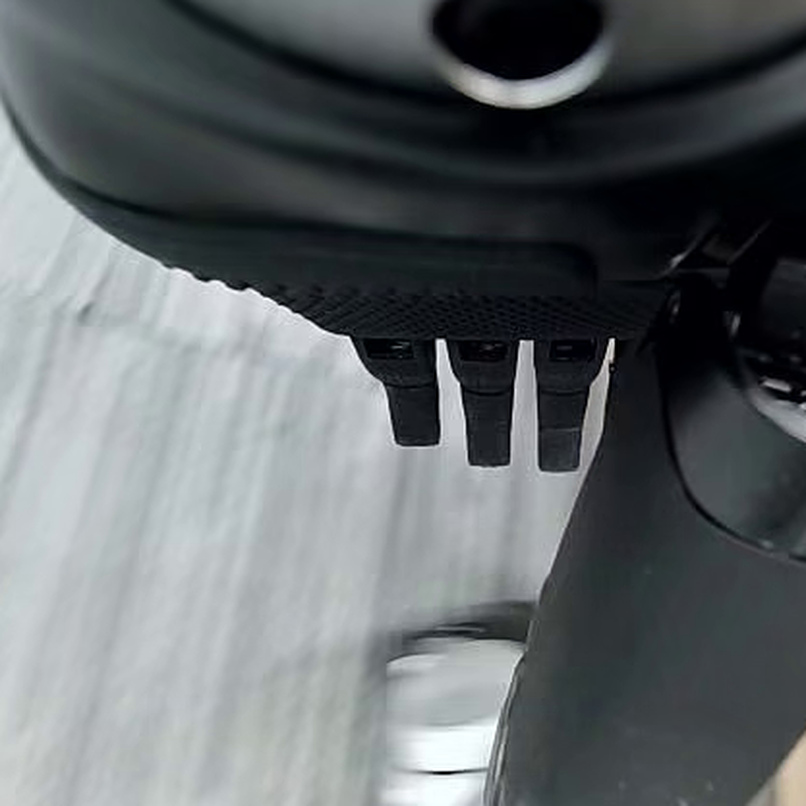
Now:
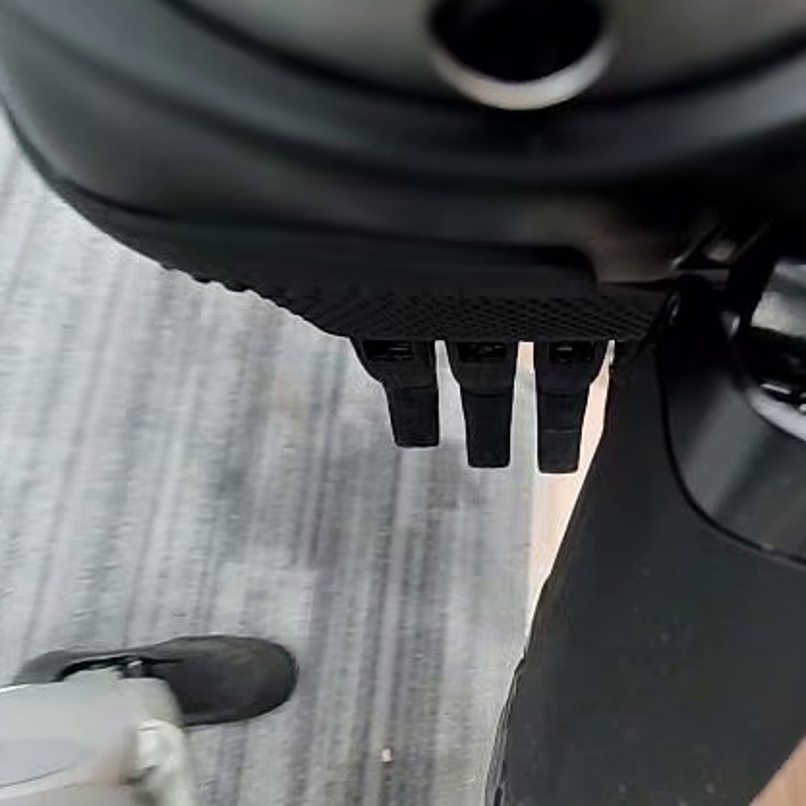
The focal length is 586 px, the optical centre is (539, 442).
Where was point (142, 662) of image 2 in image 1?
hidden
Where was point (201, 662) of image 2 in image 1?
hidden
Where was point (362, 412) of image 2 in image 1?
hidden
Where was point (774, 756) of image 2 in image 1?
on the gripper
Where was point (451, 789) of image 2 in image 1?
hidden
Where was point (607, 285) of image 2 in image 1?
on the gripper
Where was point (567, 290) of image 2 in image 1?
on the gripper
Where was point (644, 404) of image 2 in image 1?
on the gripper
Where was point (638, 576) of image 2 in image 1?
on the gripper
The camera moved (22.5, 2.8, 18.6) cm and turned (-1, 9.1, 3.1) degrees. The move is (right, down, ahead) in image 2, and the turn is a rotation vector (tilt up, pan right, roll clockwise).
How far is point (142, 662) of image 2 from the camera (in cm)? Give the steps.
In image 1: hidden, so can't triangulate
Estimated depth ≈ 45.0 cm
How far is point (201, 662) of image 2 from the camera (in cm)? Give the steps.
In image 1: hidden, so can't triangulate
Estimated depth ≈ 46.4 cm
